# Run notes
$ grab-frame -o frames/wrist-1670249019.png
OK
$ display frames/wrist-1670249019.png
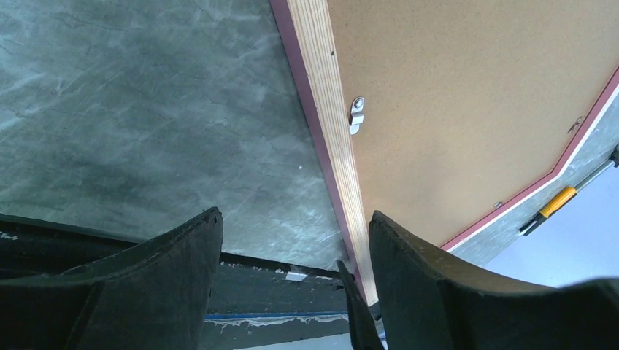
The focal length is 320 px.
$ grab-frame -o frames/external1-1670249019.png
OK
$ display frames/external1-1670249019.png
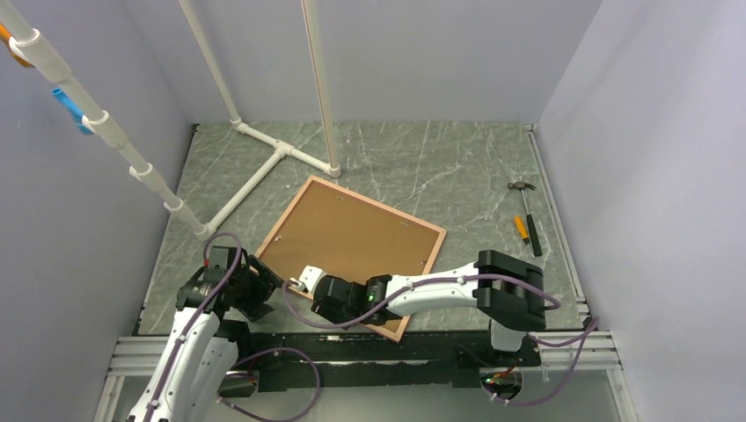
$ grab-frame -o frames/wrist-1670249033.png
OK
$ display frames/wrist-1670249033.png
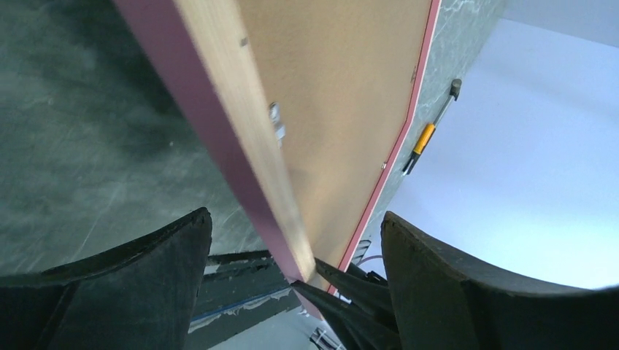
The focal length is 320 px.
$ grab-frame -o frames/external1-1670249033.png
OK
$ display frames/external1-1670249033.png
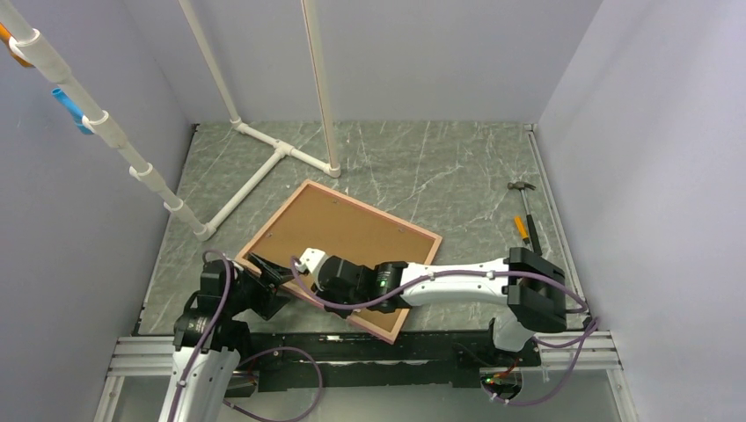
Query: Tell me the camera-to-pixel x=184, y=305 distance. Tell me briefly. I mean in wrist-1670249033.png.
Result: Depth: 115 mm.
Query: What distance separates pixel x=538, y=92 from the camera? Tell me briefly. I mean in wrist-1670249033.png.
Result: Looks like 785 mm.
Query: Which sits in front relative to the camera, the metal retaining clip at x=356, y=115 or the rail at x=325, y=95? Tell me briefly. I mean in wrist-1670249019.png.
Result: The closer one is the rail.
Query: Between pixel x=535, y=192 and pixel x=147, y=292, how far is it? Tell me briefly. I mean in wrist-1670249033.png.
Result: I'd say 890 mm.
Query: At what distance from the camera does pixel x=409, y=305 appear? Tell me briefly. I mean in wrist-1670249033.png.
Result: The depth is 105 mm.
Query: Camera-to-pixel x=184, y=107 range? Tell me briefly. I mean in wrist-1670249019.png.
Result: The camera is 136 mm from pixel x=184, y=107.
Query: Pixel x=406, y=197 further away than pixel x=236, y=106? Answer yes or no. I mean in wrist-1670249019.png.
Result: Yes.
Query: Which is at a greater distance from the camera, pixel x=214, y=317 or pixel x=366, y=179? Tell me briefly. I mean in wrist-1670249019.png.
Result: Pixel x=214, y=317, it's more distant.
